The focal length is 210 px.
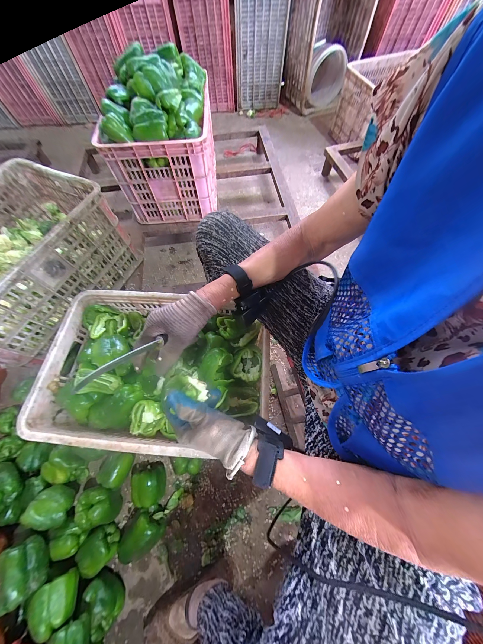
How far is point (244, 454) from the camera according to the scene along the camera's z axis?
0.268 m

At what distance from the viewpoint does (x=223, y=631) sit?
348 mm

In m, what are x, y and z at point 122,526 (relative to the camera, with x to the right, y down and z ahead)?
(-0.329, 0.569, 0.578)

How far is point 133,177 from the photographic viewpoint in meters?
0.699

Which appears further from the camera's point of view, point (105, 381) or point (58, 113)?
point (58, 113)

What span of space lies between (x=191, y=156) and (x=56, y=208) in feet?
1.624

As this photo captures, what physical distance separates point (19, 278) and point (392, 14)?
223.1 cm

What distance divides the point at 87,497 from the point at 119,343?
0.422 metres

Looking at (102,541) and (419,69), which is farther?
(102,541)

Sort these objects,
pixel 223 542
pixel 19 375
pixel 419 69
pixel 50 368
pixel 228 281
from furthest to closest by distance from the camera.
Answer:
pixel 19 375 → pixel 223 542 → pixel 50 368 → pixel 228 281 → pixel 419 69

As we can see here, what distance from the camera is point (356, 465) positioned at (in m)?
0.271

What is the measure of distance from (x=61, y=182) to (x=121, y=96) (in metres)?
0.325

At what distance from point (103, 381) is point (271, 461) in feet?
1.457

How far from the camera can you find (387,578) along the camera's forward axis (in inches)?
9.24

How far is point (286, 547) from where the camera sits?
1.793 feet

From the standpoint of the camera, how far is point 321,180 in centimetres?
118.3

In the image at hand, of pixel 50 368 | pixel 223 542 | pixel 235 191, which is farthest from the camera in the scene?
pixel 235 191

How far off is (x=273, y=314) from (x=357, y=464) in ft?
0.832

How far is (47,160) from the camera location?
3.836ft

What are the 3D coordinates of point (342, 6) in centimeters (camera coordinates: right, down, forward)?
(63.1, -195.3, 128.5)

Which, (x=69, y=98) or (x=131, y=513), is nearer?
(x=131, y=513)

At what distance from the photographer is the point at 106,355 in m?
0.477

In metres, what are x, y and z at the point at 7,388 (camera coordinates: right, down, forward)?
(-0.807, 0.230, 0.720)
